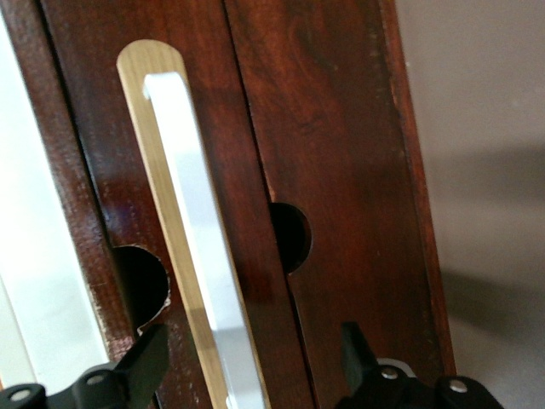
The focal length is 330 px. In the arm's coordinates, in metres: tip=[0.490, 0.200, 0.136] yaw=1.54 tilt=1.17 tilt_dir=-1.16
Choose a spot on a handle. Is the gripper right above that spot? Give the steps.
Handle: at (200, 247)
Where the gripper would land: (449, 238)
Offset right in the picture: about -0.005 m
Offset up in the picture: about 0.045 m (measured in the arm's xy plane; from this camera angle, the point appears below the landing spot)
Picture right, in the arm's axes = (cos(yaw), sin(yaw)) = (cos(1.54), sin(1.54)) = (0.031, 1.000)
Picture up, in the arm's axes = (-sin(yaw), cos(yaw)) = (-1.000, 0.031)
Move = offset right * picture right + offset up * picture up = -0.005 * (0.031, 1.000) + 0.045 * (-1.000, 0.031) = (-0.045, -0.004) m
Target = tip + move = (0.490, 0.200) + (-0.045, -0.004) = (0.445, 0.196) m
Length of the move = sqrt((-0.045)^2 + (-0.004)^2) = 0.045 m
Lined up (within 0.02 m)? 0.045 >= 0.02, so no
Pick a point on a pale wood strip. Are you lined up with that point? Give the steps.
Pale wood strip: at (149, 144)
Where the gripper would land: (449, 238)
Offset right in the picture: about -0.051 m
Offset up in the picture: about 0.075 m
Picture right, in the arm's axes = (cos(yaw), sin(yaw)) = (cos(1.54), sin(1.54)) = (0.031, 1.000)
Picture up, in the arm's axes = (-sin(yaw), cos(yaw)) = (-1.000, 0.031)
Move = offset right * picture right + offset up * picture up = -0.051 * (0.031, 1.000) + 0.075 * (-1.000, 0.031) = (-0.077, -0.049) m
Target = tip + move = (0.490, 0.200) + (-0.077, -0.049) = (0.413, 0.151) m
Length of the move = sqrt((-0.077)^2 + (-0.049)^2) = 0.091 m
Lined up (within 0.02 m)? 0.091 >= 0.02, so no
